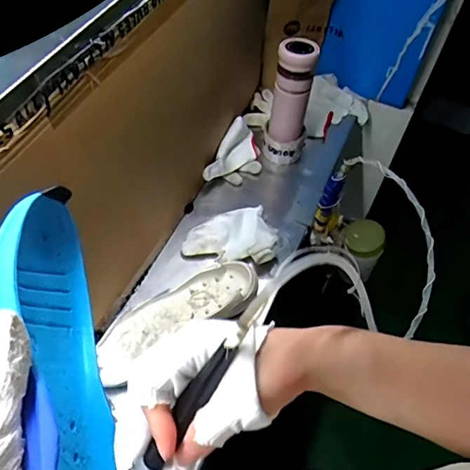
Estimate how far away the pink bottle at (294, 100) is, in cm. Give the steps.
Edge pixels: (301, 37), (279, 164)
True span ~ 24.4 cm
Apparent span = sqrt((301 - 279)**2 + (164 - 37)**2) = 129 px
Focal length ~ 450 px
Depth = focal length * true span / apparent span = 450 * 24.4 / 129 = 85.1 cm
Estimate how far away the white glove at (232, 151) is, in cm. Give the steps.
Edge pixels: (243, 118), (204, 181)
True span ~ 14.7 cm
Apparent span = sqrt((243 - 204)**2 + (181 - 118)**2) = 74 px
Depth = focal length * true span / apparent span = 450 * 14.7 / 74 = 89.4 cm
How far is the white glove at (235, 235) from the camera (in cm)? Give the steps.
Edge pixels: (188, 232), (278, 239)
True span ~ 16.0 cm
Apparent span = sqrt((278 - 188)**2 + (239 - 232)**2) = 90 px
Depth = focal length * true span / apparent span = 450 * 16.0 / 90 = 80.0 cm
